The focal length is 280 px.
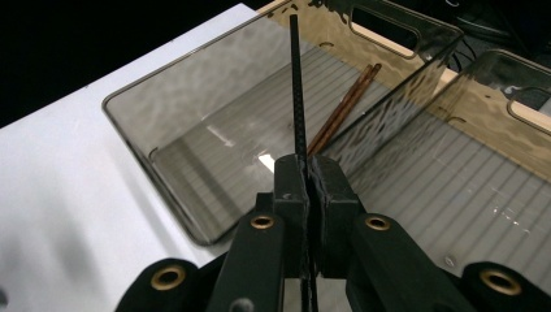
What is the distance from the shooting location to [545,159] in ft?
0.748

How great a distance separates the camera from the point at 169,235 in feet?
0.776

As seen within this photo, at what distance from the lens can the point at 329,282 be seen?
20.3 cm

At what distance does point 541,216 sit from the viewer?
0.215 metres

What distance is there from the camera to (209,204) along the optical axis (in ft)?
0.813

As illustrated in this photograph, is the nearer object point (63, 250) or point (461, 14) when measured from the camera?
point (63, 250)

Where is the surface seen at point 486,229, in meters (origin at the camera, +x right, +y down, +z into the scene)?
(0.161, 0.056, 0.213)

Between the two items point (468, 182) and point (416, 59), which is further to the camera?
point (416, 59)

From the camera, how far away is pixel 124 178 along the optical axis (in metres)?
0.274

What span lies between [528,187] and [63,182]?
42.0 centimetres

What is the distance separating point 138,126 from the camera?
0.838ft

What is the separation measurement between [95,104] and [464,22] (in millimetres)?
1561

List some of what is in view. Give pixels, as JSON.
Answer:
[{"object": "black chopstick", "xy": [295, 83]}]

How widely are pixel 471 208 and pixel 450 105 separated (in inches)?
3.46

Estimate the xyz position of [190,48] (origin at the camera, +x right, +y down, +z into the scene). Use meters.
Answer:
(-0.113, -0.144, 0.377)

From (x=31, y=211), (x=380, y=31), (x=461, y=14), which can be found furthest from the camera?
(x=461, y=14)

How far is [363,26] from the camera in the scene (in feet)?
1.039

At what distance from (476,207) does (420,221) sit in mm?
47
